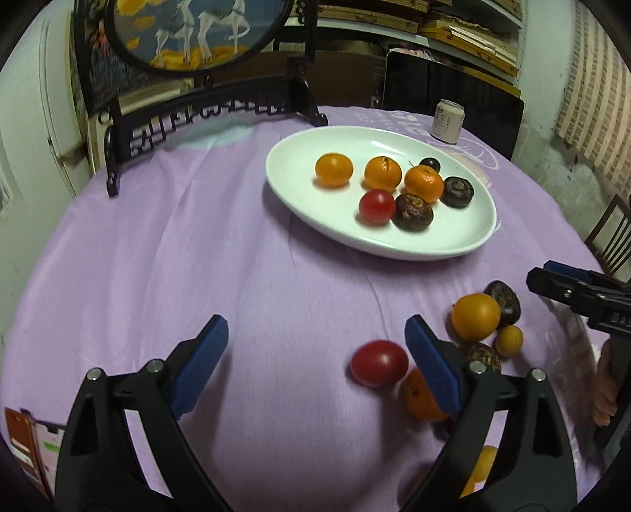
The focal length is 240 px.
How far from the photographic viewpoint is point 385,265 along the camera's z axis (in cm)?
18.9

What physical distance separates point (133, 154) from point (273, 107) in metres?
0.272

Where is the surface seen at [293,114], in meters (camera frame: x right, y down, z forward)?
(-0.047, -0.289, 0.457)

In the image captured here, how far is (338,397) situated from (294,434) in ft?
0.111

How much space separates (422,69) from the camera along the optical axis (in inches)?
30.81

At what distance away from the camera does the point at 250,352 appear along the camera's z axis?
136 millimetres

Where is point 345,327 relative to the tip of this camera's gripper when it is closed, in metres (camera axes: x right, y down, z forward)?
(0.019, 0.016, 0.022)

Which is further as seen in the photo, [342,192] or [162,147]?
[162,147]

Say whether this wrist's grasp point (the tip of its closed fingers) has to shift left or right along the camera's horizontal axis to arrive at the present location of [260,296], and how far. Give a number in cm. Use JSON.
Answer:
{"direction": "left", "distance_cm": 3.8}

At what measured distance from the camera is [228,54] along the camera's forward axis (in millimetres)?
274

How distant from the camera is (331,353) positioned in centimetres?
14.0

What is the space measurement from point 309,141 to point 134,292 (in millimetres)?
261

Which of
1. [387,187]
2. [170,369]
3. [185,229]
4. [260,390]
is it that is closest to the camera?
[170,369]

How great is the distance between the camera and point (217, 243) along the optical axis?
0.642 feet

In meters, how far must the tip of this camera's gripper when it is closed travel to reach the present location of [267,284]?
0.054

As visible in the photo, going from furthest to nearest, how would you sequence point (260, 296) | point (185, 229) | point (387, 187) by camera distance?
point (387, 187)
point (185, 229)
point (260, 296)

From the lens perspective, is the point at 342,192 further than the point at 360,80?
No

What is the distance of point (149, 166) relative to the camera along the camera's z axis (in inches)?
11.83

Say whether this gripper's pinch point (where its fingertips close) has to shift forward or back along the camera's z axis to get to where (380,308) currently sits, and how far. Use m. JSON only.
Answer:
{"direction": "forward", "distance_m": 0.033}

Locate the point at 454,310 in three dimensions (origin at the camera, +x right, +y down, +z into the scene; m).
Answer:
(0.098, 0.043, 0.148)

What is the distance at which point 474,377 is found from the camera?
0.061 m

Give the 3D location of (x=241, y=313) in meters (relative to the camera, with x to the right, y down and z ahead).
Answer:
(-0.050, 0.043, 0.154)

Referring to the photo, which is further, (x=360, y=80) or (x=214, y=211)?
(x=360, y=80)

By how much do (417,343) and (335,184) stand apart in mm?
181

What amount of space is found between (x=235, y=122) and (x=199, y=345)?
0.451m

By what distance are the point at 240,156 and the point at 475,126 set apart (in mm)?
1279

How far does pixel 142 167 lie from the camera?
30.2cm
